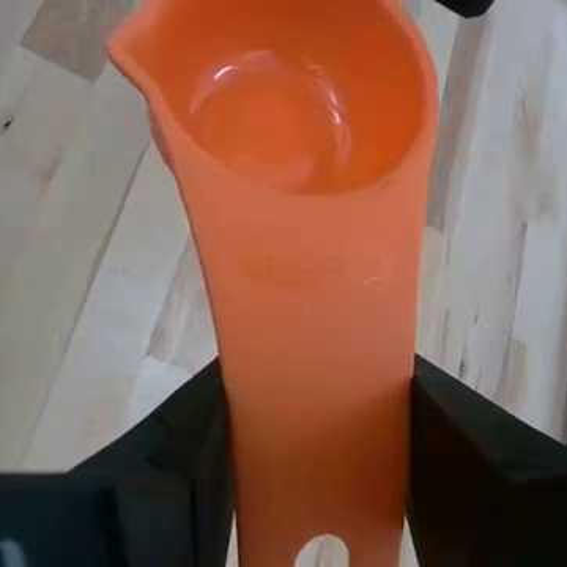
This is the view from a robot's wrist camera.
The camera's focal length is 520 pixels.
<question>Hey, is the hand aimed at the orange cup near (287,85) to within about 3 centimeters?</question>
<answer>no</answer>
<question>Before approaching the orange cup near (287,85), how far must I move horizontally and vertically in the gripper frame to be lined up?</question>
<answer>left 0.4 centimeters, up 5.7 centimeters</answer>
